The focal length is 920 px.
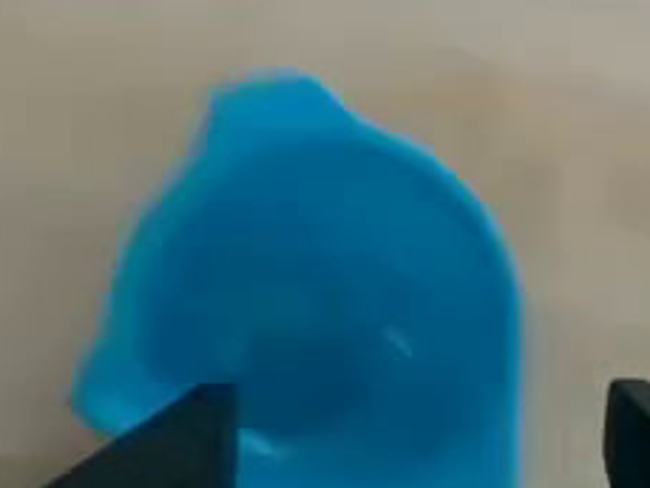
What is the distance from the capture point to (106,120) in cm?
16.2

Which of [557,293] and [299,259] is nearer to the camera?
[299,259]

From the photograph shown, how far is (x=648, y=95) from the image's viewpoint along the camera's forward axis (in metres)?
0.186

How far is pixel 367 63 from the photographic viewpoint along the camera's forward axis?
174 mm

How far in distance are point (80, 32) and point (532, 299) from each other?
96 millimetres

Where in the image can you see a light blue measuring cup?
(319,361)

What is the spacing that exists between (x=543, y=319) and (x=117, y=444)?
0.108m

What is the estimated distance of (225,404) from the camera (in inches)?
3.92

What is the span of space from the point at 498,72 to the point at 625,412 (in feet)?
0.312

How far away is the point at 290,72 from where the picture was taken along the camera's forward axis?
6.73 inches

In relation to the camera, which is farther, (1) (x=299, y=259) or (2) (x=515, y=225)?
(2) (x=515, y=225)

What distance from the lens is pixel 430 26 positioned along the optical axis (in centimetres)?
17.8

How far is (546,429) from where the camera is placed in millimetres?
170

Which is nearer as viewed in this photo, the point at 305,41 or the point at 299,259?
the point at 299,259

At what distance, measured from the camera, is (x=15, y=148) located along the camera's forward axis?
158 millimetres

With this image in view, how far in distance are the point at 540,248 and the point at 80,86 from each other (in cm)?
9.0

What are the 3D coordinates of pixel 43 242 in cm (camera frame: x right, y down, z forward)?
(-4.7, 0.0, 15.7)

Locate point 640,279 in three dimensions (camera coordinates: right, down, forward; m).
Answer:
(0.062, 0.007, 0.179)
